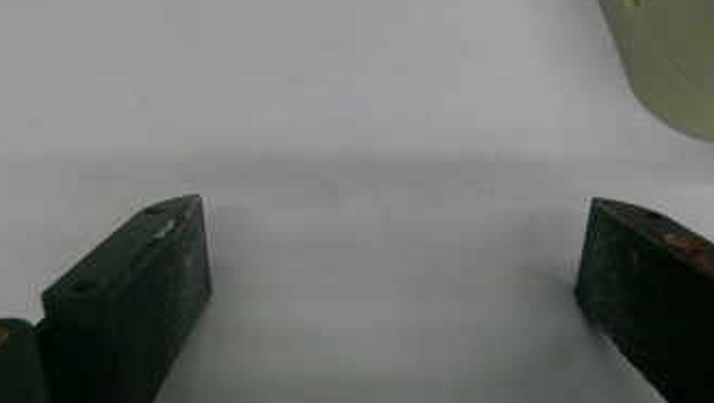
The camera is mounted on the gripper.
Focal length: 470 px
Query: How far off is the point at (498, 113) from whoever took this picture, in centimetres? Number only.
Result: 12.4
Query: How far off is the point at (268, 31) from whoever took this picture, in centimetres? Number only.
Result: 13.7
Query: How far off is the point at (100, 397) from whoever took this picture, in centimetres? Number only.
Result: 6.2
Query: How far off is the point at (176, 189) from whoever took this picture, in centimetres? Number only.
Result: 11.3
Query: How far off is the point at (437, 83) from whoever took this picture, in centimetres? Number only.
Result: 12.8
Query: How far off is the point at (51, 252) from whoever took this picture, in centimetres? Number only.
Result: 9.4
